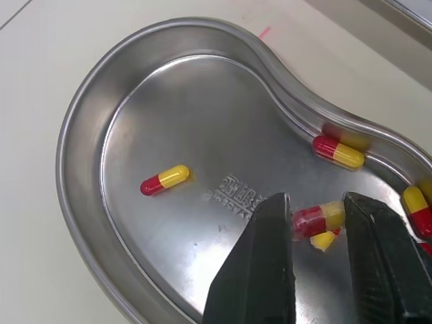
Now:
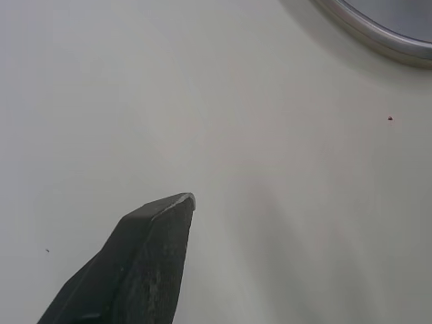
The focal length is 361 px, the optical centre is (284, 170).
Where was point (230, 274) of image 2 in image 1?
out of view
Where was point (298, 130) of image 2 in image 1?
out of view
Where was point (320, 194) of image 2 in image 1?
out of view
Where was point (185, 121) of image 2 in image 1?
out of view
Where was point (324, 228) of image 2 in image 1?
out of view
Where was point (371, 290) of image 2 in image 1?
out of view
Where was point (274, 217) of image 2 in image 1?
out of view
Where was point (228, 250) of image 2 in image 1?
out of view
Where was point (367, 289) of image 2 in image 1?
out of view
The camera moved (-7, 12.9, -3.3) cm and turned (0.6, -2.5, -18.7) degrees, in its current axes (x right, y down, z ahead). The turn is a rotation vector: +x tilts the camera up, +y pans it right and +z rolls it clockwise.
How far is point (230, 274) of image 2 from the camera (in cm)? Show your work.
In image 1: out of view, so can't triangulate
Depth by eye: about 16.1 cm
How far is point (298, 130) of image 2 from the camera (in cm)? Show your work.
In image 1: out of view, so can't triangulate
Depth by eye: about 17.4 cm
